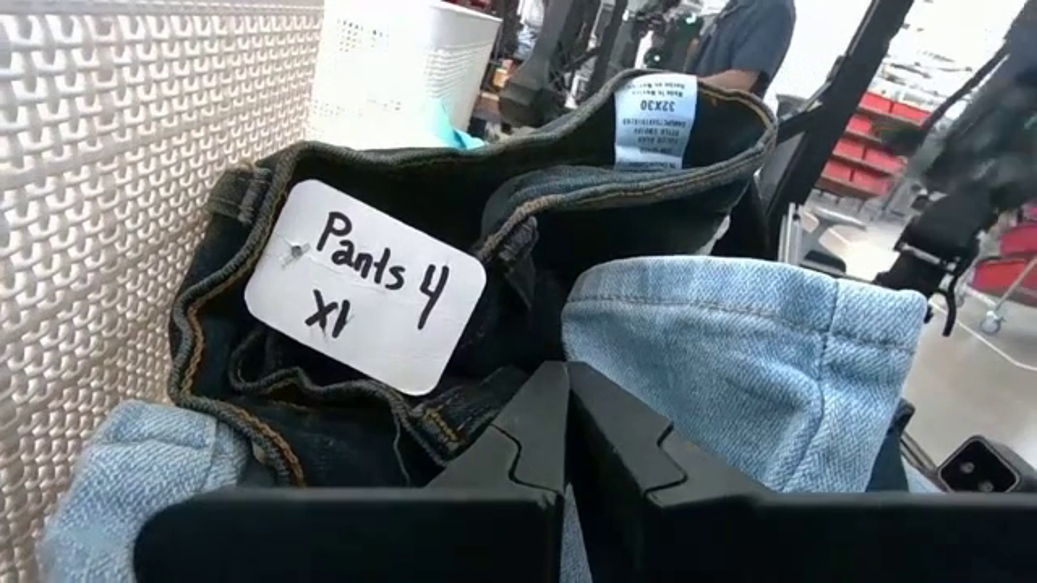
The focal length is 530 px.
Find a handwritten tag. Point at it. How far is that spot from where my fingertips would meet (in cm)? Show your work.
Where the fingertips would meet: at (571, 387), depth ≈ 11.0 cm
Handwritten tag: at (362, 289), depth ≈ 12.5 cm
Forward = object depth - fingertip depth = 12.5 - 11.0 = 1.5 cm
Right of the fingertips ≈ -4.8 cm
Down from the fingertips ≈ -2.1 cm
Straight-line distance = sqrt(forward^2 + right^2 + down^2) = sqrt(1.5^2 + (-4.8)^2 + (-2.1)^2) = 5.4 cm
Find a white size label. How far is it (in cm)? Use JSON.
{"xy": [657, 97], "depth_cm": 19.4}
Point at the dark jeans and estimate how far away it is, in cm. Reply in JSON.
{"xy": [524, 201], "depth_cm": 13.5}
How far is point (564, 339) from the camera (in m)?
0.145
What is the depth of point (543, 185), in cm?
14.5
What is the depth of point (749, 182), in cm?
20.3
